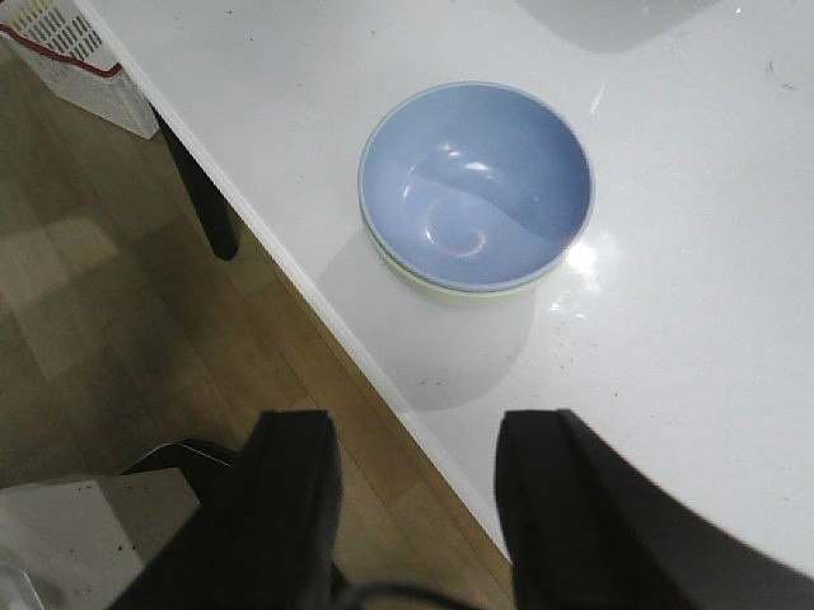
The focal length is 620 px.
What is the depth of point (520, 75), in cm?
49.0
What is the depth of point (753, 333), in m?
0.396
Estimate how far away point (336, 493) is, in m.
0.106
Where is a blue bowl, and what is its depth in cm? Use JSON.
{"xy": [476, 174], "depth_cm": 41.5}
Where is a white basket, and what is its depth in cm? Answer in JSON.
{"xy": [64, 62], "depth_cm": 127.1}
